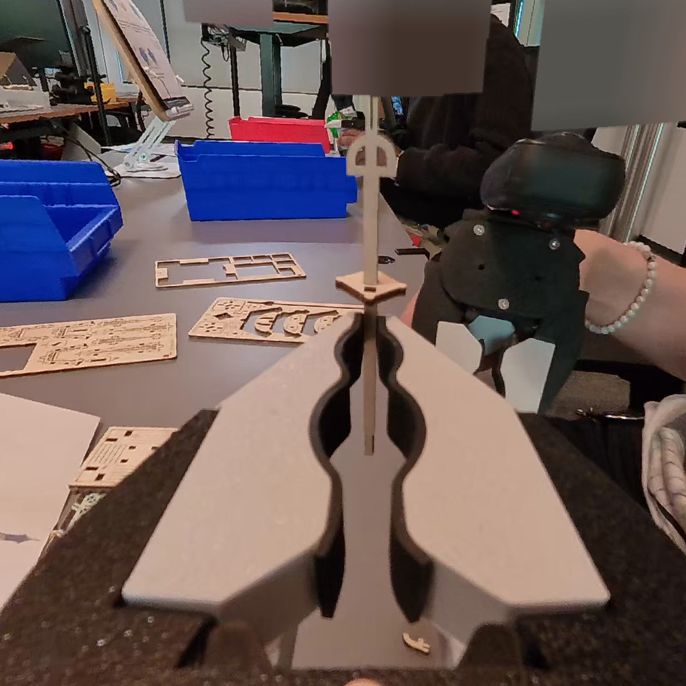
Does the point at [439, 439] fall at a range of less than 20 centimetres from the camera?
Yes.
Does the point at [171, 568] fall at a range of less than 10 centimetres from the camera?
Yes.
Does the point at [425, 528] fall at a range of less than 11 centimetres from the camera?
Yes.
Does the point at [352, 650] fall at a range of less than 10 centimetres from the camera?
No.
Does the point at [601, 188] fall at a range of less than 11 centimetres from the camera?
No.
Does the point at [386, 225] fall at a range of less than 160 centimetres from the camera?
Yes.
Let me check the distance from the point at [425, 528] to the point at [386, 225].
81.9 centimetres.
Under 3 centimetres from the camera, the point at [177, 601]?
No.
